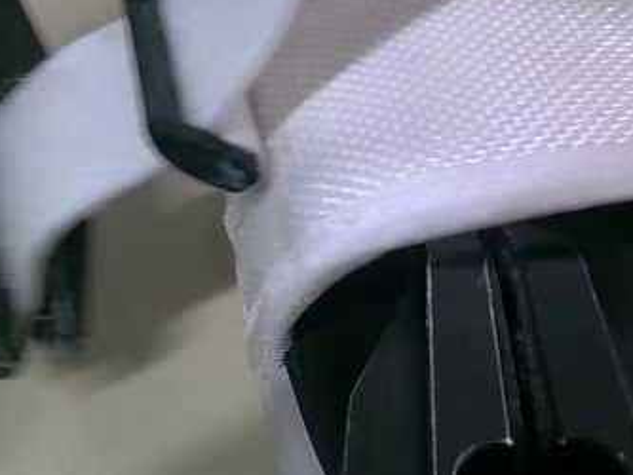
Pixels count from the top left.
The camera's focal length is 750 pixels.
Out of the surface at column 586, row 417 and the surface at column 132, row 29, the one further from the camera is the surface at column 132, row 29.
The camera's distance to the surface at column 225, row 69 comes out to 8.7 cm.
The image puts the surface at column 295, row 453 at a depth of 9.4 cm.
From the lens, the surface at column 356, row 21 is about 9.9 cm away.
The range from the camera to the surface at column 19, row 337 is 11.5 cm.
distance from the surface at column 424, row 225 to the surface at column 132, row 29 is roughly 4.2 cm
Looking through the camera, the surface at column 424, row 225 is about 8.3 cm away.
